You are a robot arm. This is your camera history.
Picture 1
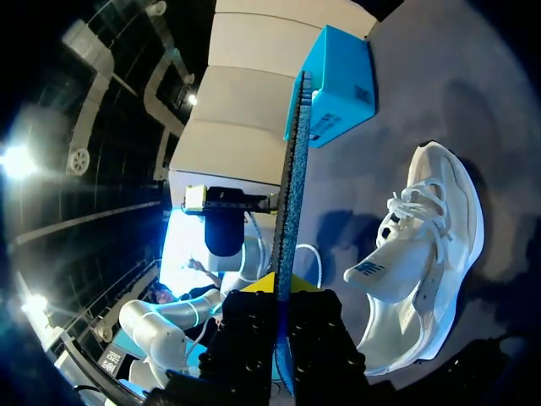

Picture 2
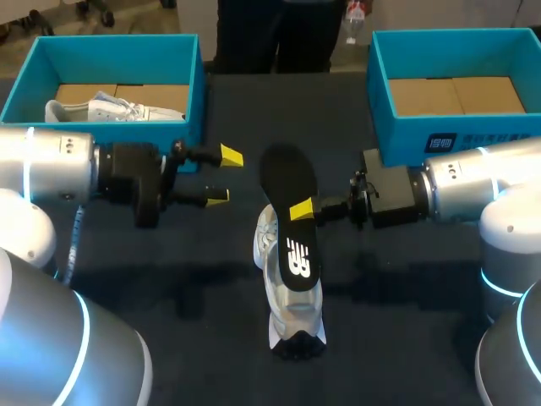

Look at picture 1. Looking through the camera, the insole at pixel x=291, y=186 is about 7.7 cm away.
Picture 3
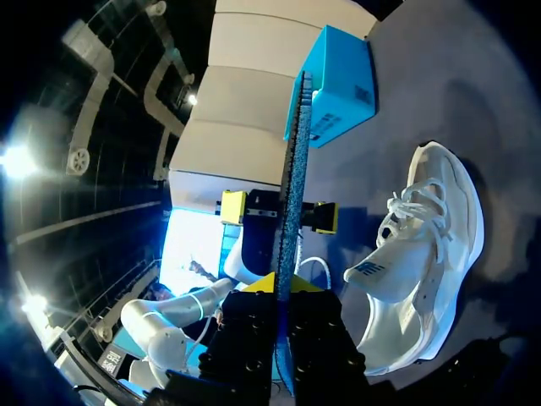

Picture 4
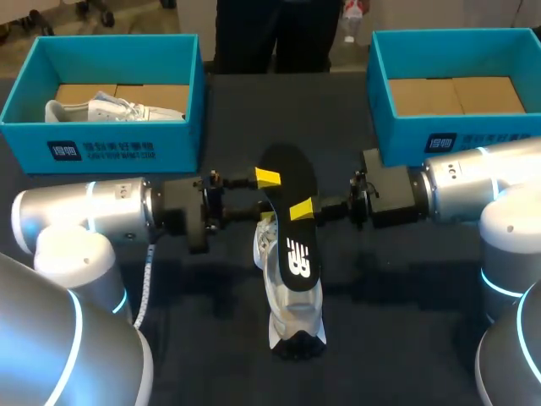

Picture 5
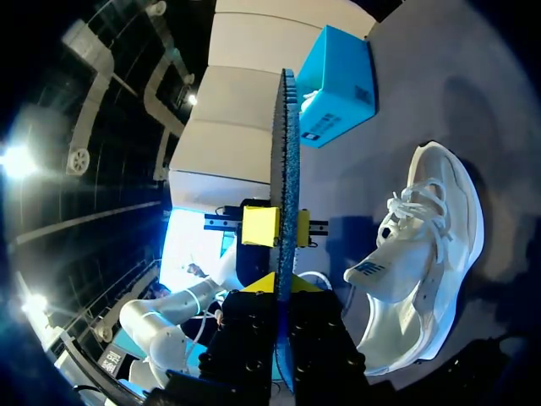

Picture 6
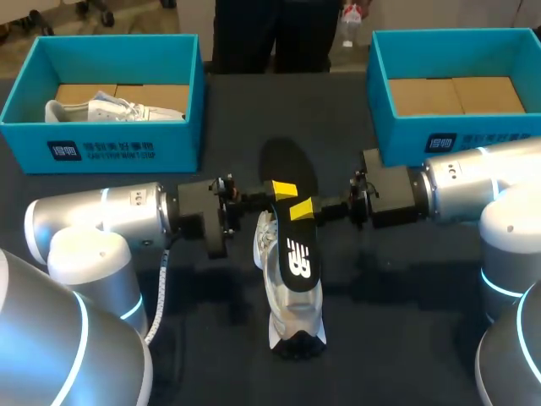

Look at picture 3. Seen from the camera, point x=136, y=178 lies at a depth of 357.7 cm.
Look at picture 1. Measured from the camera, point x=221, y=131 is 176.8 cm away.
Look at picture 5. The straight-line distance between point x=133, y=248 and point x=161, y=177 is 238.3 cm.
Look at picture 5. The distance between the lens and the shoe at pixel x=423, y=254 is 11.3 cm.
